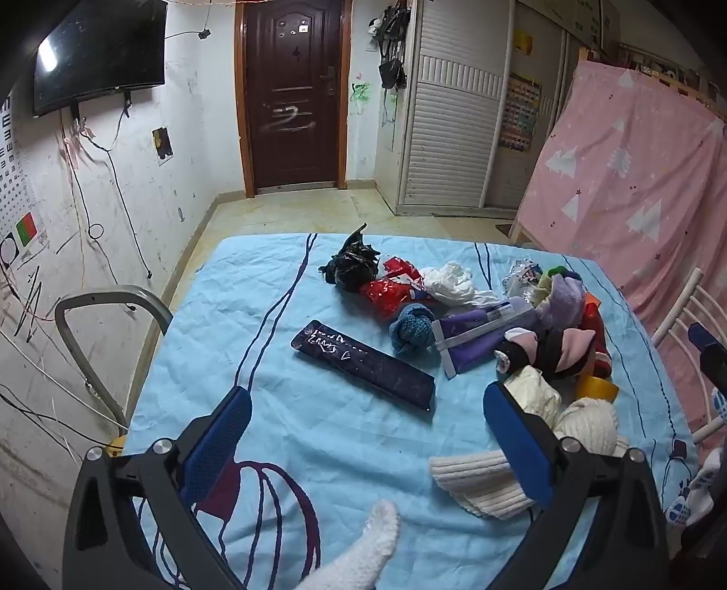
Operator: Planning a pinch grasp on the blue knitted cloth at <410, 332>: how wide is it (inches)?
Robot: around 1.3 inches
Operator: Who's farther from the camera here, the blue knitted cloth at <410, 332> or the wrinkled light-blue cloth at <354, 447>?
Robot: the blue knitted cloth
